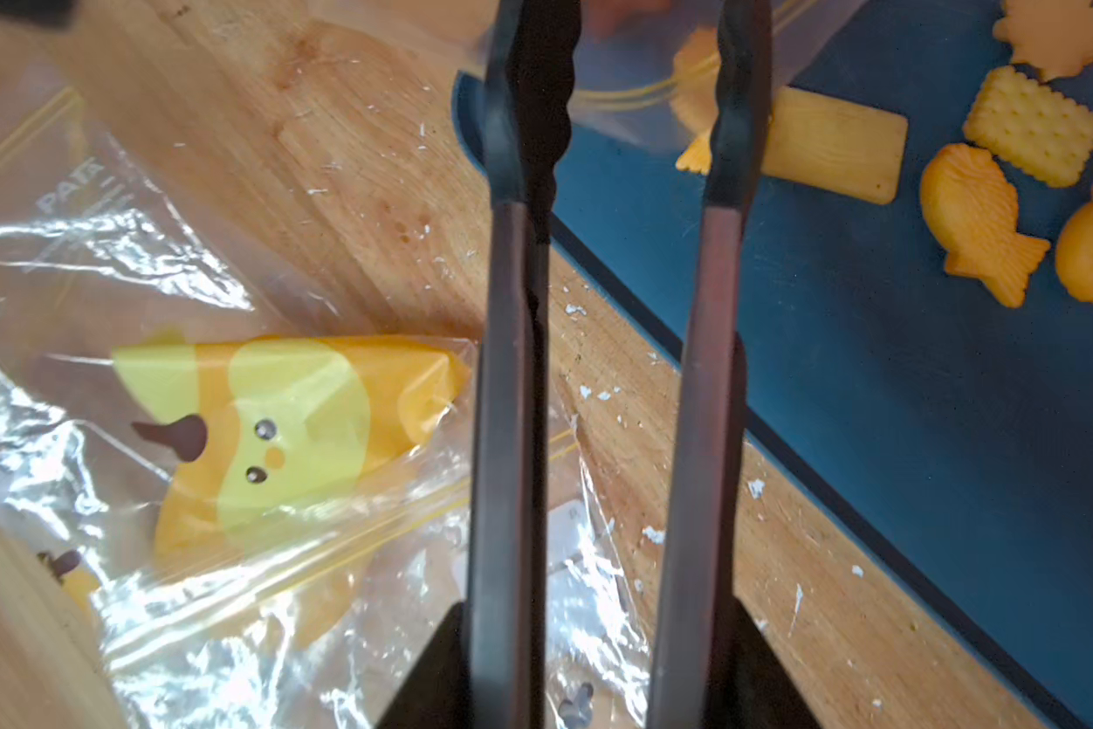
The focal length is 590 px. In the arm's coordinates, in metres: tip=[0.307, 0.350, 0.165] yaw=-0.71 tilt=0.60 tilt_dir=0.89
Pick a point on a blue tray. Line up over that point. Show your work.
Blue tray: pixel (956, 510)
Going straight down, the gripper lands at: (607, 479)
Offset right in the image ≈ 0.141 m
Offset up in the image ≈ -0.009 m
Image right, in the arm's axes = (cos(yaw), sin(yaw)) = (cos(-0.71), sin(-0.71)) = (0.758, -0.652)
Image up, in the arm's axes = (-sin(yaw), cos(yaw)) = (0.652, 0.758)
Move = offset right · image right + offset up · image up = 0.141 · (0.758, -0.652) + (-0.009) · (0.652, 0.758) = (0.101, -0.099) m
Target = tip + move = (0.307, 0.350) + (0.101, -0.099) = (0.408, 0.251) m
Length of the move = √(0.101² + (-0.099)²) = 0.141 m
Lined up before moving (within 0.02 m)? 0.141 ≥ 0.02, so no
